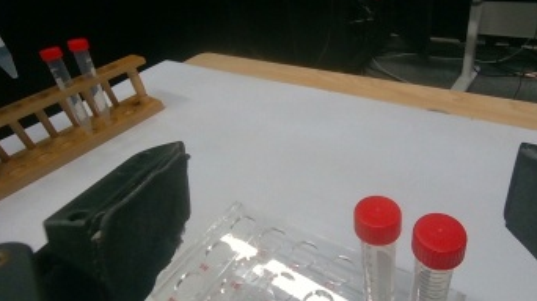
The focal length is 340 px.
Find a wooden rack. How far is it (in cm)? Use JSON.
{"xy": [19, 166], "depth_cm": 41.7}
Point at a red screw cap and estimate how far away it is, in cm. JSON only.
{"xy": [52, 54], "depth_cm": 40.5}
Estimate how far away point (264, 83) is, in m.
0.56
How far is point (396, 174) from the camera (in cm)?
34.7
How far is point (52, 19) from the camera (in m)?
1.10
